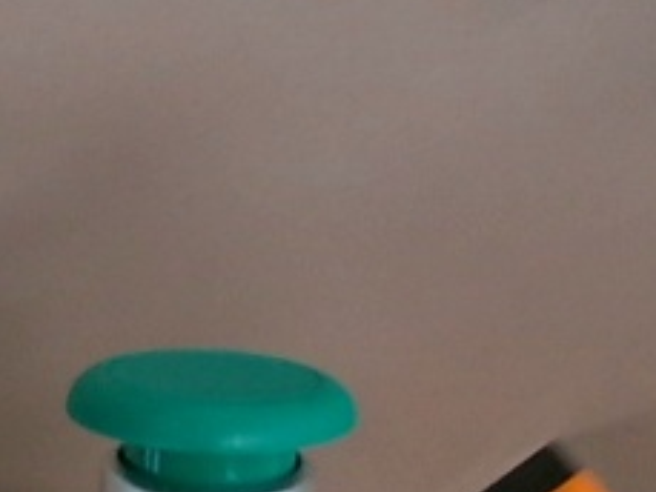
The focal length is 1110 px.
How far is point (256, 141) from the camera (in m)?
0.438
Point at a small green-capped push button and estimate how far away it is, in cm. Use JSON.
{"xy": [219, 424], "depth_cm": 14.0}
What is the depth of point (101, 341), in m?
0.450
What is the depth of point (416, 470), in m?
0.482
